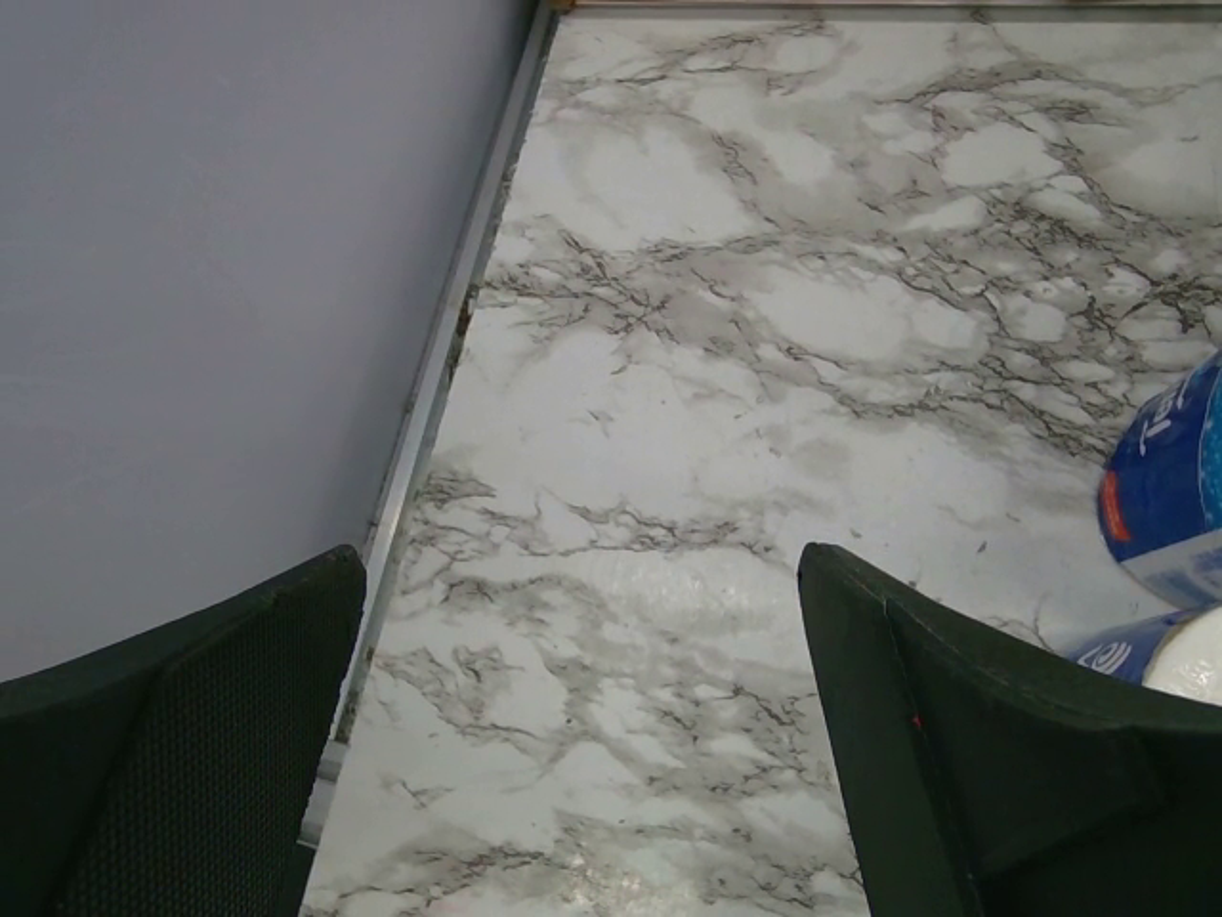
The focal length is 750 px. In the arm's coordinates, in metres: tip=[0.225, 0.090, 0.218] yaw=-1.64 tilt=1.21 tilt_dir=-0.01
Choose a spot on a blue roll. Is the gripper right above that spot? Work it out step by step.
Blue roll: pixel (1169, 488)
Going straight down, the gripper lands at: (675, 654)
Error right in the image ≈ 0.191 m
Error up in the image ≈ 0.050 m
Image right, in the arm's axes = (cos(yaw), sin(yaw)) = (cos(-1.64), sin(-1.64)) = (-0.069, -0.998)
Image up, in the arm's axes = (-sin(yaw), cos(yaw)) = (0.998, -0.069)
Move = error right × image right + error up × image up = 0.191 × (-0.069, -0.998) + 0.050 × (0.998, -0.069) = (0.037, -0.194) m
Goal = tip + move = (0.225, 0.090) + (0.037, -0.194) = (0.262, -0.104) m
Length of the move = √(0.037² + (-0.194)²) = 0.197 m
Lined up (within 0.02 m)? 0.197 ≥ 0.02, so no
